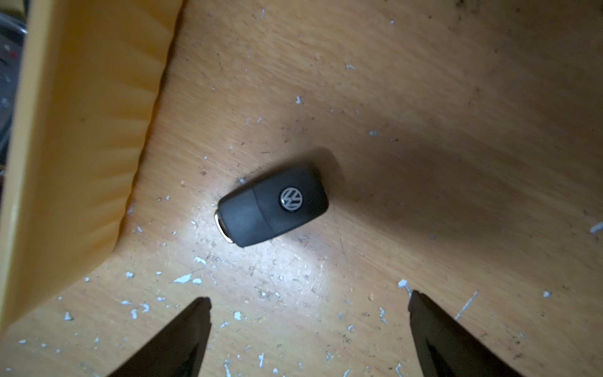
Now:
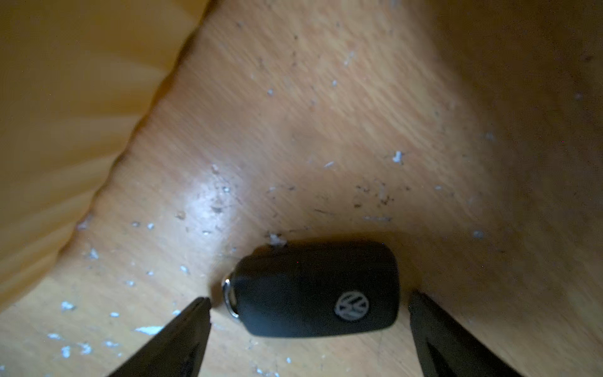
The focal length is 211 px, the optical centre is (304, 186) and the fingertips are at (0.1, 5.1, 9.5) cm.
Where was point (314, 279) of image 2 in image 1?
[262, 188]
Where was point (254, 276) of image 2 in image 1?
[228, 199]
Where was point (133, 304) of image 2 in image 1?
[169, 260]
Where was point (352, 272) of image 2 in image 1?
[284, 176]
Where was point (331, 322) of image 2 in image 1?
[283, 216]
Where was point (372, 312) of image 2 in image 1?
[306, 199]
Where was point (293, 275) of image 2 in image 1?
[249, 191]
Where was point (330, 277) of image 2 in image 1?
[271, 184]
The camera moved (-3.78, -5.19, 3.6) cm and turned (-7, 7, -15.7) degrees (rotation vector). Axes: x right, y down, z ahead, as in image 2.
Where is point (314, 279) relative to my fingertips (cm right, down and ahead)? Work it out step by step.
Same point in image 1: (262, 188)
Lens distortion: small
Without the rotation = (262, 188) rotated by (7, -7, 15.7) degrees = (239, 146)
Shift in y = 146 − 279 = -133 px
Pixels from centre = 146 − 186 = -40 px
Depth = (focal length × move down − pixels from centre × move ahead) / shift = (211 × (-5.19) − (-40) × 3.6) / (-133) = (-1095.09 − (-144)) / (-133) = -951.09 / (-133) = 7.2 cm
Right of the camera ≈ 0.3 cm
Down from the camera ≈ 3.0 cm
Offset = (right, down, depth) − fingertips = (0.3, 3.0, 7.2) − (0.1, 5.1, 9.5) = (0.2, -2.1, -2.3) cm
Between the fingers? no
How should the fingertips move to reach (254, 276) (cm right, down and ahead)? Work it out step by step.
Same point in image 1: (228, 199)
Lens distortion: small
Without the rotation = (228, 199) rotated by (7, -7, 15.7) degrees = (200, 147)
Shift in y = 147 − 276 = -129 px
Pixels from centre = 147 − 186 = -39 px
Depth = (focal length × move down − pixels from centre × move ahead) / shift = (211 × (-5.19) − (-39) × 3.6) / (-129) = (-1095.09 − (-140.4)) / (-129) = -954.69 / (-129) = 7.4 cm
Right of the camera ≈ -1.8 cm
Down from the camera ≈ 3.0 cm
Offset = (right, down, depth) − fingertips = (-1.8, 3.0, 7.4) − (0.1, 5.1, 9.5) = (-1.9, -2.1, -2.1) cm
Between the fingers? no
